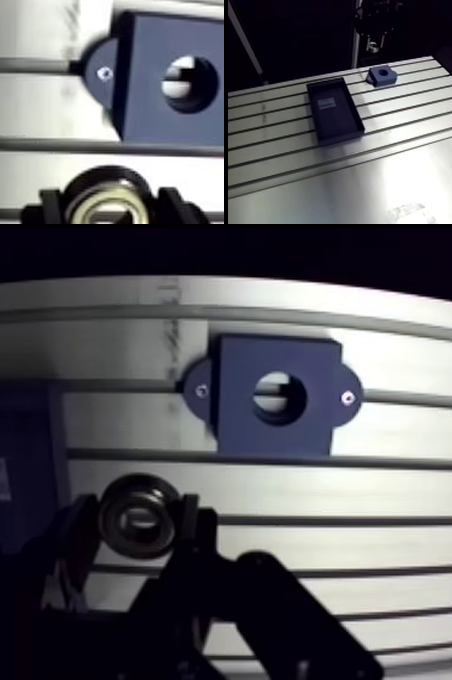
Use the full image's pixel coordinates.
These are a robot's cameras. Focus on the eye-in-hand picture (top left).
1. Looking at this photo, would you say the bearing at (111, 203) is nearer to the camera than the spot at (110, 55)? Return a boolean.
true
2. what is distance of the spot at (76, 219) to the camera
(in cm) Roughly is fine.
17
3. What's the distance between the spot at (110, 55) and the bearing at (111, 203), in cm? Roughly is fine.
14
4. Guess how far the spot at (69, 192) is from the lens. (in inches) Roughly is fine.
7
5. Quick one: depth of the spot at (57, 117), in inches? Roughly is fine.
12
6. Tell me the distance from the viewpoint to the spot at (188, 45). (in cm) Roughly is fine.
29
